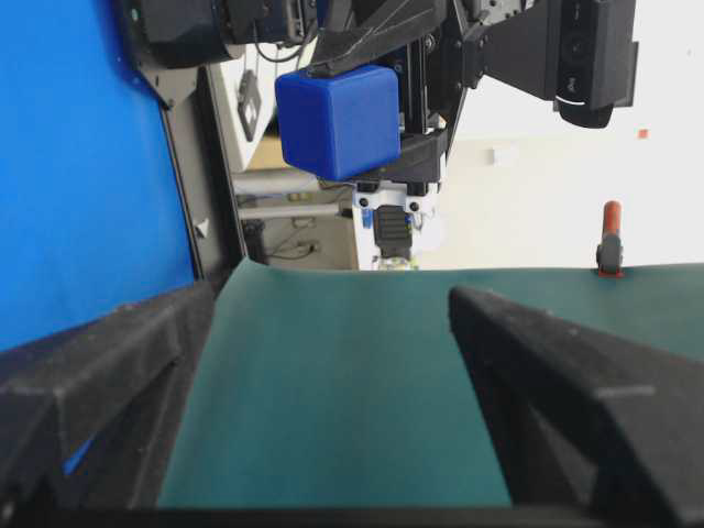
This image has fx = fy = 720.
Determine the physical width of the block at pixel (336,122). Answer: 5.3 centimetres
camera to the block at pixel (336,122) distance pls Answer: 28.9 centimetres
